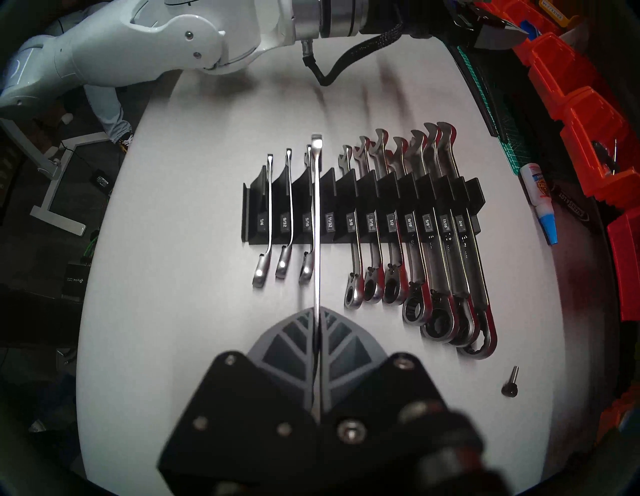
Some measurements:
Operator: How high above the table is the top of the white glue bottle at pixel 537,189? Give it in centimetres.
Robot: Around 2.3 centimetres
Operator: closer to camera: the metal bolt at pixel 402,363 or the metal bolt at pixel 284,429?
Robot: The metal bolt at pixel 284,429
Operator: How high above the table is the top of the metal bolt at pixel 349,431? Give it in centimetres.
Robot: Around 14.8 centimetres
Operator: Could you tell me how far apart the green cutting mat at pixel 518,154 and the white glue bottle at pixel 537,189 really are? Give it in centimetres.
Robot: Around 7.3 centimetres
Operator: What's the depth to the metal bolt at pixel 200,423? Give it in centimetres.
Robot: Around 5.2 centimetres
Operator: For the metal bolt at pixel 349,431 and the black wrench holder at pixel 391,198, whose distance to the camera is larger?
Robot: The black wrench holder
